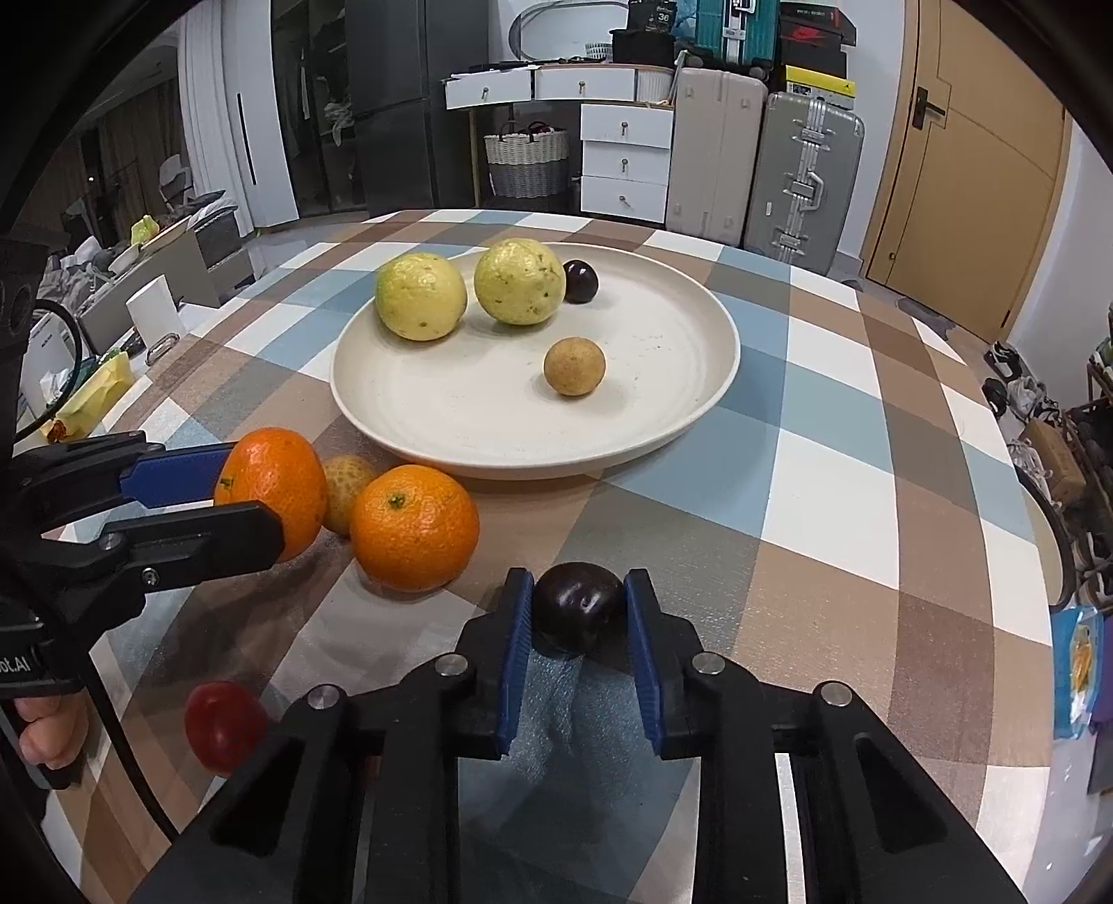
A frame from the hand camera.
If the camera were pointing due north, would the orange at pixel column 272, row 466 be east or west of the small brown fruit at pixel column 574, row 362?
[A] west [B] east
A

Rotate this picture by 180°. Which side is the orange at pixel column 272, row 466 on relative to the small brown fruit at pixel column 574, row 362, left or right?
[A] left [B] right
B

